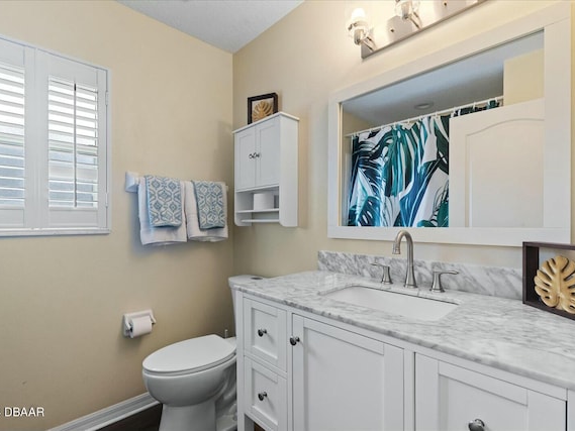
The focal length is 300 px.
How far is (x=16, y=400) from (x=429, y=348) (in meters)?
1.90

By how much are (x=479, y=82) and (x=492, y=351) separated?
994 mm

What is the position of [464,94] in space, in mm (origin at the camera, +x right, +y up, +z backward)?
(697, 478, -1192)

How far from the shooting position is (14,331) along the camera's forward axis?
1452 mm

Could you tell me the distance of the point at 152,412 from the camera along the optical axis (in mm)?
1813

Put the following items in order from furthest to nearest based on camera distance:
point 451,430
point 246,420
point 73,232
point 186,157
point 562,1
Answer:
point 186,157, point 73,232, point 246,420, point 562,1, point 451,430

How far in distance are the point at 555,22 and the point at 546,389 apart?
3.61 ft

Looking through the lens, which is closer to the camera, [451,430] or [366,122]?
[451,430]

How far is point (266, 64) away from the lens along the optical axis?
2.06 m

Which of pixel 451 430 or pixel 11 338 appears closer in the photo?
pixel 451 430

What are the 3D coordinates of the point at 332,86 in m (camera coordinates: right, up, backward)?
(0.25, 0.71, -1.66)

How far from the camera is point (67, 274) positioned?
160 centimetres

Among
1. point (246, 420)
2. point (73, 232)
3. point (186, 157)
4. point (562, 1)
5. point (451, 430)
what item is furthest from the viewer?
point (186, 157)

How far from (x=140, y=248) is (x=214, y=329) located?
0.80 m

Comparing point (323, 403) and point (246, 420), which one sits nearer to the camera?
point (323, 403)

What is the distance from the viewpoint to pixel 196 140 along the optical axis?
2114 mm

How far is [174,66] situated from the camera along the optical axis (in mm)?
2018

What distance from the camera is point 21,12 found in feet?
4.87

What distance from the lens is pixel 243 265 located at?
88.3 inches

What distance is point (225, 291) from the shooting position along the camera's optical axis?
227 centimetres

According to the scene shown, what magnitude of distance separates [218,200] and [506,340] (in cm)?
173

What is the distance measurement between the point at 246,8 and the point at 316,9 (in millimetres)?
446

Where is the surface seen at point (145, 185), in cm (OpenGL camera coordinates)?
(-84, 18, -177)
